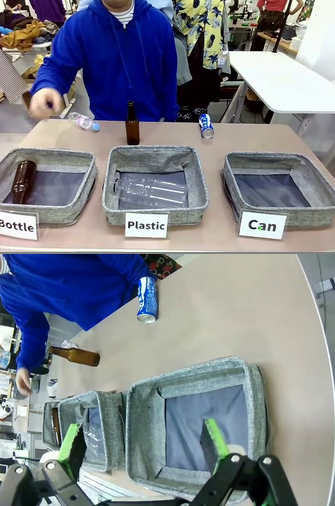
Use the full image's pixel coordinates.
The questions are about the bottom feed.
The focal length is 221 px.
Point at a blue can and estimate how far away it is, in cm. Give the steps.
Position in the image: (148, 299)
Edge pixels: (147, 277), (147, 323)
Size in pixels = 323 - 277 = 46 px
Actual size: about 13.4 cm
Distance = focal length * actual size / size in pixels = 221 * 13.4 / 46 = 64.4 cm
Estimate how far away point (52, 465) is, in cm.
9.5
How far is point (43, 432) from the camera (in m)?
1.005
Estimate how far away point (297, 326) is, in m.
0.303
